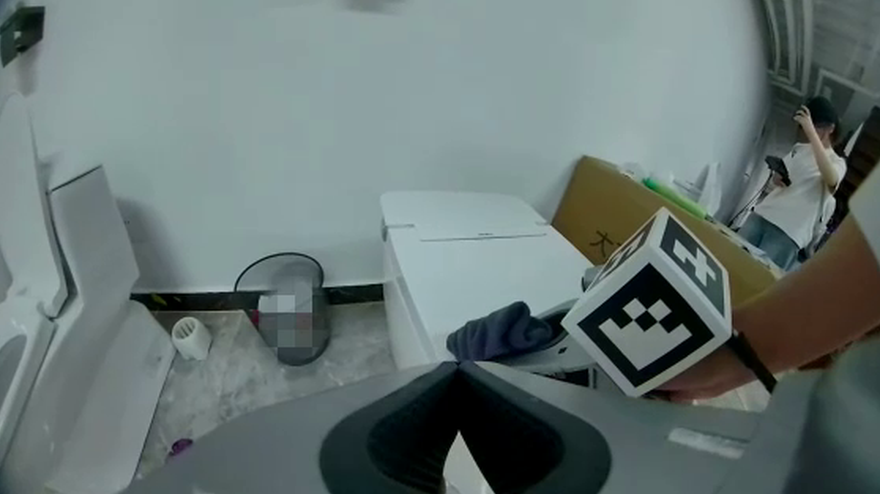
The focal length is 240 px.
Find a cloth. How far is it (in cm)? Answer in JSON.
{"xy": [500, 333], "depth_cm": 19.9}
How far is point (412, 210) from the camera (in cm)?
46.3
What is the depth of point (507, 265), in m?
0.40
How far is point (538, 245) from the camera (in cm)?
47.7
